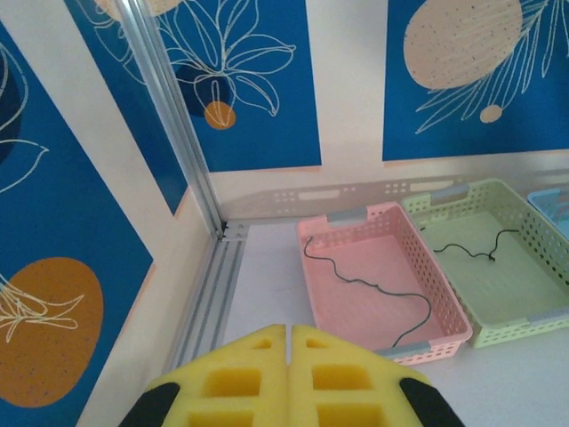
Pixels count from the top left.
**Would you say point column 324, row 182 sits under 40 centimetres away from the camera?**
nope

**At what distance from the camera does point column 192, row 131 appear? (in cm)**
71 centimetres

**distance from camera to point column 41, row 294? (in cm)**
38 centimetres

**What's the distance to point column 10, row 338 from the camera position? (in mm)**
339 millimetres

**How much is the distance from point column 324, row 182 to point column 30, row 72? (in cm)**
54 centimetres

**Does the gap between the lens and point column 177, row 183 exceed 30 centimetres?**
yep

